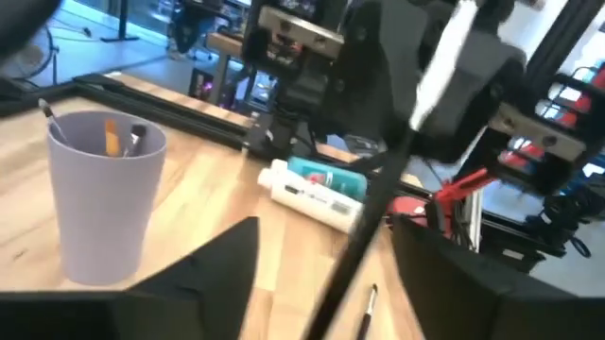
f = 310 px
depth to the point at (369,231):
9.3 centimeters.
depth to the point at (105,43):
343.5 centimeters.
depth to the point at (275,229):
40.3 centimeters.
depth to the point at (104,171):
20.5 centimeters.
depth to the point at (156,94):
64.8 centimeters.
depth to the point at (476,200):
55.2 centimeters.
